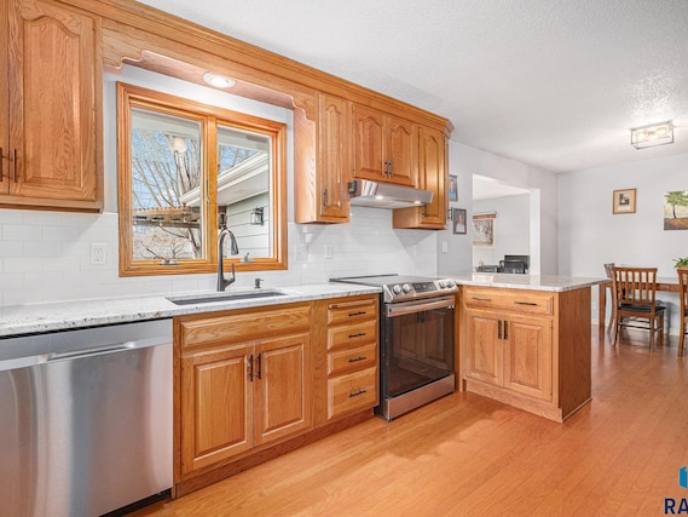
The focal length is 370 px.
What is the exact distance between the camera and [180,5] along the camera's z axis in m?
1.84

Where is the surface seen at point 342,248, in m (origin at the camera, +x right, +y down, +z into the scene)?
(-0.01, -0.08, 3.15)

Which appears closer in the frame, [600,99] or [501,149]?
[600,99]

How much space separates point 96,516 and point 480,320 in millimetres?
2639

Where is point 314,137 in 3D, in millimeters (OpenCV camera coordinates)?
(-206, -845, 2612)

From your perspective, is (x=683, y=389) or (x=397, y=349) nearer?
(x=397, y=349)

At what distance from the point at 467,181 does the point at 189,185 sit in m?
3.07

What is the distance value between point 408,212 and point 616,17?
184 centimetres

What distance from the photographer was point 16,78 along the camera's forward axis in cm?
156

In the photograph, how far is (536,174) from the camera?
5459 mm

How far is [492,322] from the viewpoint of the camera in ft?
9.60

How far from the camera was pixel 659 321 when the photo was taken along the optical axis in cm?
461

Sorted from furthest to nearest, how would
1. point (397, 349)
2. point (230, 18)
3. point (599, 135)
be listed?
1. point (599, 135)
2. point (397, 349)
3. point (230, 18)

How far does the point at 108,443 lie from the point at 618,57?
3.49 m

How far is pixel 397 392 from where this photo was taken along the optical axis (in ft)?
8.64

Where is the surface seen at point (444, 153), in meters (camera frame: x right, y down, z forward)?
(0.93, -0.98, 3.51)

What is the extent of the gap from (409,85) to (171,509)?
2958 mm

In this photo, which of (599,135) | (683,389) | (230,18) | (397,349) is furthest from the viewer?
(599,135)

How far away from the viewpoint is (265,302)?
2.00 m

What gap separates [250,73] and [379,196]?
1178 mm

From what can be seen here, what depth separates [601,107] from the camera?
325 centimetres

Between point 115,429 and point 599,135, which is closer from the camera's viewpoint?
point 115,429

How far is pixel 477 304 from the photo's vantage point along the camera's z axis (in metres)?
3.02
